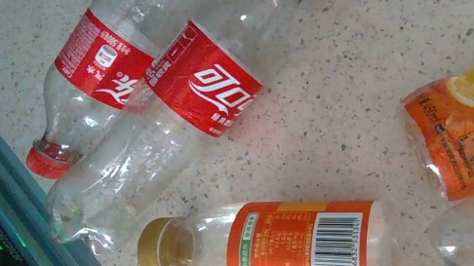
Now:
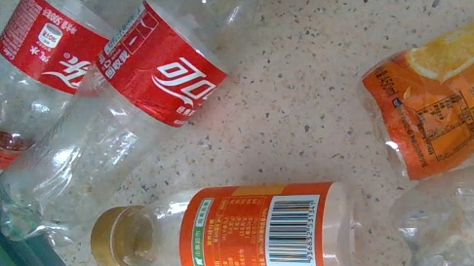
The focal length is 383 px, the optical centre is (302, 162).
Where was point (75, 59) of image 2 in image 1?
[126, 78]
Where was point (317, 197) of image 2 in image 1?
[360, 215]
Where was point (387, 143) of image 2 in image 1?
[428, 166]
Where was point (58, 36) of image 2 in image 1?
[112, 56]
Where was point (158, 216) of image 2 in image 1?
[200, 228]
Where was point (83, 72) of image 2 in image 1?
[132, 89]
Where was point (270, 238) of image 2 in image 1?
[316, 252]
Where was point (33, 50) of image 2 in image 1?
[90, 69]
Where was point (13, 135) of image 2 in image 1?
[62, 147]
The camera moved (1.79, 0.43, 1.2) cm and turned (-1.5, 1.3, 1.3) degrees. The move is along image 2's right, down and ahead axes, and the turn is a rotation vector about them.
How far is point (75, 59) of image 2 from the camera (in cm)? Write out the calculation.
In image 1: (126, 78)
Lens distortion: small
With the camera's turn undone = (126, 78) rotated by (1.5, -1.3, -1.3) degrees = (112, 71)
Parallax in x = 112 - 75 = 37 px
Pixels from centre = 112 - 302 = -190 px
Depth = (focal length * move right - pixels from centre * move ahead) / parallax = (383 * 1.79 - (-190) * 1.2) / 37 = (685.57 - (-228)) / 37 = 913.57 / 37 = 24.7 cm
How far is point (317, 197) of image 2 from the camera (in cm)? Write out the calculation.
In image 1: (360, 215)
Lens distortion: small
With the camera's turn undone = (360, 215) rotated by (1.5, -1.3, -1.3) degrees = (352, 203)
Parallax in x = 352 - 317 = 35 px
Pixels from centre = 352 - 302 = 50 px
Depth = (focal length * move right - pixels from centre * move ahead) / parallax = (383 * 1.79 - 50 * 1.2) / 35 = (685.57 - 60) / 35 = 625.57 / 35 = 17.9 cm
